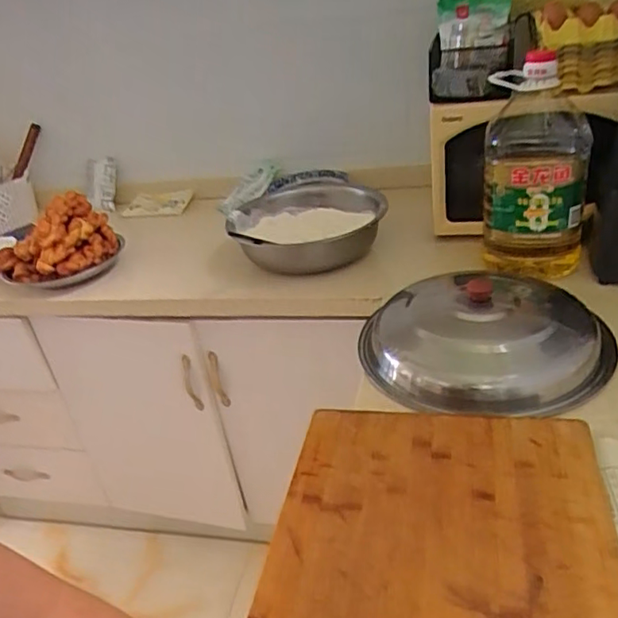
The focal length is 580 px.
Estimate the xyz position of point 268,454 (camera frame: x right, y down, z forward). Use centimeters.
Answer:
(-8.8, 32.0, 127.4)

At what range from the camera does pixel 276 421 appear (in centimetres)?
119.5

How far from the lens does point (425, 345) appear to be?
0.78 m

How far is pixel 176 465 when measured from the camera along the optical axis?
138.4cm

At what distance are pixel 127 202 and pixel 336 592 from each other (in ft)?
4.16

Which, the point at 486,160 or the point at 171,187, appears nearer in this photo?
the point at 486,160

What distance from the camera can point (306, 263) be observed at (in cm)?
99.2

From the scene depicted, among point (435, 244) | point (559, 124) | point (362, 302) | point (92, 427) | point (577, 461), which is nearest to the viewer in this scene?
point (577, 461)

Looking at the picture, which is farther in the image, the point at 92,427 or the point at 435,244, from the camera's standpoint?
the point at 92,427

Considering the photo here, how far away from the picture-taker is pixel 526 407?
69.4 cm

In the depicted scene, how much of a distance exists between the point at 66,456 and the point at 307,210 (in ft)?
2.81

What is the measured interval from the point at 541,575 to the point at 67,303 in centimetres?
97.2

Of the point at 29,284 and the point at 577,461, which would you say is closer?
the point at 577,461

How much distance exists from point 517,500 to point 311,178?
931 mm

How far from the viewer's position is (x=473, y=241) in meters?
1.04

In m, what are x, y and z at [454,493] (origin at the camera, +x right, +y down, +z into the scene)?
(0.145, 0.184, 0.578)

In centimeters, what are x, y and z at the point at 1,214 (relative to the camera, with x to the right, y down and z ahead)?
(-77.8, -24.0, 146.5)

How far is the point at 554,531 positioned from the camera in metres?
0.53

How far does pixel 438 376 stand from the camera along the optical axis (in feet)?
2.41

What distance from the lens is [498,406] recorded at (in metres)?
0.71

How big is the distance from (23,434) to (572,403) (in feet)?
4.13

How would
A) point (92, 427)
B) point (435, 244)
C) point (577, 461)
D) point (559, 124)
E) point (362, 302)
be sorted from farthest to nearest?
point (92, 427)
point (435, 244)
point (362, 302)
point (559, 124)
point (577, 461)

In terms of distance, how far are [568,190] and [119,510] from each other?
128.8 cm
